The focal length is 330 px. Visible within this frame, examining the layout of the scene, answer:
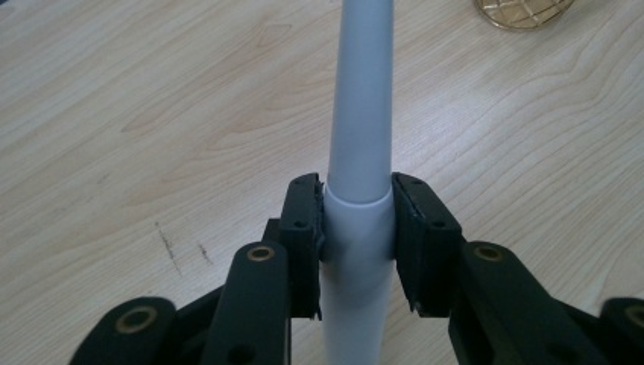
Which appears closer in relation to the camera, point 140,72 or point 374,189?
point 374,189

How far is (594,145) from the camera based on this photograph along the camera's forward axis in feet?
0.724

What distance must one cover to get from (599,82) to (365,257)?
0.811ft

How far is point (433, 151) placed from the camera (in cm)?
23.0

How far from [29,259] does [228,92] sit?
0.187 m

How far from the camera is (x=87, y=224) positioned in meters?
0.238

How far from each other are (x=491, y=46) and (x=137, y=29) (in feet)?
0.939

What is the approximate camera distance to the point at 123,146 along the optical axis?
25.1 cm

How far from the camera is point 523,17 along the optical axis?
232 mm

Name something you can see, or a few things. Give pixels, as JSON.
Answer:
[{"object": "tube", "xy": [359, 137]}]

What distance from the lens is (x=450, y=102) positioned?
0.237 meters

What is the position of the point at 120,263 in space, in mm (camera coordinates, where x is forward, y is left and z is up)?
(229, 141, -57)

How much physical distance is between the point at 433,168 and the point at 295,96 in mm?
114

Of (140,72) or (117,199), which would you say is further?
(140,72)

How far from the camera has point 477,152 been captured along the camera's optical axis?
0.744 feet

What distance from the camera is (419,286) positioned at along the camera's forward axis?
7.7 cm

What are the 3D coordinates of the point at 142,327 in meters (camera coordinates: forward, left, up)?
(0.054, 0.030, -0.024)

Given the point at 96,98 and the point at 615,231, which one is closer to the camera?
the point at 615,231
